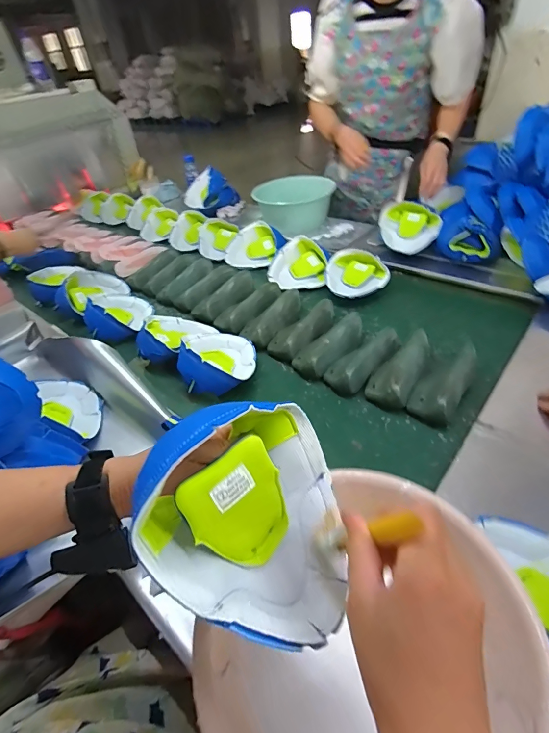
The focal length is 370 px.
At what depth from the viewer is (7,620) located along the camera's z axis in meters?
0.42

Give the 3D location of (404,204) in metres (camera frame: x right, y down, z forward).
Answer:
(0.427, -0.532, 1.218)

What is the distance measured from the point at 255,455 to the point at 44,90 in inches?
92.38

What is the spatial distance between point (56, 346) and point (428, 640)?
99.4 cm

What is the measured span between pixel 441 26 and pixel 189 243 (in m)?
1.02

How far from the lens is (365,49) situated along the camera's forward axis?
3.609 ft

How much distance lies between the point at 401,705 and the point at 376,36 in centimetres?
146.2

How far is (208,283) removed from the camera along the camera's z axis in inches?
43.03

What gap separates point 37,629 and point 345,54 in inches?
60.11

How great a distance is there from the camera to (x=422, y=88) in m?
1.15

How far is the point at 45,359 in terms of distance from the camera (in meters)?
0.93

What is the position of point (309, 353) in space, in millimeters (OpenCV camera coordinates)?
(79, -29, 847)

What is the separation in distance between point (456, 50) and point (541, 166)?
1.377 ft

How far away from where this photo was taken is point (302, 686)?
1.289ft

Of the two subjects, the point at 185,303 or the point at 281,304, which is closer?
the point at 281,304

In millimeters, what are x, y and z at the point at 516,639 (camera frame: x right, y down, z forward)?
(214, 242, 328)

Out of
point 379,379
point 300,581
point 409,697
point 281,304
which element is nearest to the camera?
point 409,697

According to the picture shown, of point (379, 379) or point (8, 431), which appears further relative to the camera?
point (379, 379)

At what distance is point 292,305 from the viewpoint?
99.6 centimetres

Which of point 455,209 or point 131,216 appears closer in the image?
point 455,209

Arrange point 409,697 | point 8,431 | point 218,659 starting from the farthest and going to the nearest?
point 8,431 → point 218,659 → point 409,697

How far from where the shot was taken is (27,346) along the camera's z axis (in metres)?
0.90

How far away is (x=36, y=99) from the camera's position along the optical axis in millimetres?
1813
